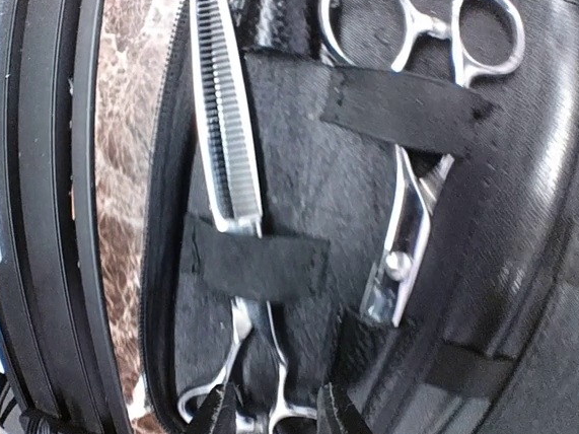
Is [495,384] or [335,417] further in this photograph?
[495,384]

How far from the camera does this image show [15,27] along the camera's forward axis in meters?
0.095

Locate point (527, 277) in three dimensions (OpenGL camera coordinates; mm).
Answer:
(73, -18, -88)

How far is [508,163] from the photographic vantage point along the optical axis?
0.273 ft

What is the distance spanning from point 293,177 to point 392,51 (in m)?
0.043

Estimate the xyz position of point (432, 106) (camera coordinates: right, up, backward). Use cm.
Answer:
(3.4, 2.6, -7.5)

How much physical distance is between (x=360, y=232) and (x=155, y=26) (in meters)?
0.088

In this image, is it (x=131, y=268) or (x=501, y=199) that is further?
(x=131, y=268)

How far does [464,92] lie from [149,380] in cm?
13.0

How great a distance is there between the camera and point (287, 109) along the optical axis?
87 millimetres

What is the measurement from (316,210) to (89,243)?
0.082 meters

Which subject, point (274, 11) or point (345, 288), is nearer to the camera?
point (274, 11)

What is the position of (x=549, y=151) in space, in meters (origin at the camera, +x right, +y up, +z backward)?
(0.074, 0.019, -0.079)

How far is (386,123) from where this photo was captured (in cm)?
7.9

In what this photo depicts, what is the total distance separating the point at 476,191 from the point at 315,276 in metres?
0.051

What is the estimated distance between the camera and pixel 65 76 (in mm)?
100

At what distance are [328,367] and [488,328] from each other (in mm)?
53

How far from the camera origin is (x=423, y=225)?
0.284ft

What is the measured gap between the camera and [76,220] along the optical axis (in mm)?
109

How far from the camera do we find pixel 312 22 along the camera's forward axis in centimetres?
7.8

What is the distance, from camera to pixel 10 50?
0.097 metres
